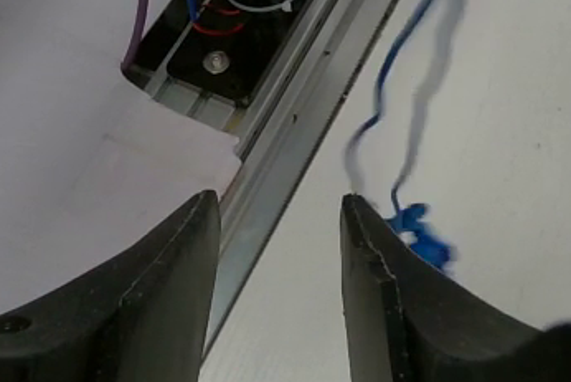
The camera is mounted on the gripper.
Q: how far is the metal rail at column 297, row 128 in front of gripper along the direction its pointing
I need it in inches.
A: 8.4 in
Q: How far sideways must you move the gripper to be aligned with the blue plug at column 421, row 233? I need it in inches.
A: right: 3.1 in
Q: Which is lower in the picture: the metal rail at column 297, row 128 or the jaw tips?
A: the jaw tips
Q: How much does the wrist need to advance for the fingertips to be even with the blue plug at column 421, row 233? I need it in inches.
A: 5.1 in
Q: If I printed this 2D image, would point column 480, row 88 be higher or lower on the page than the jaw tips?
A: higher
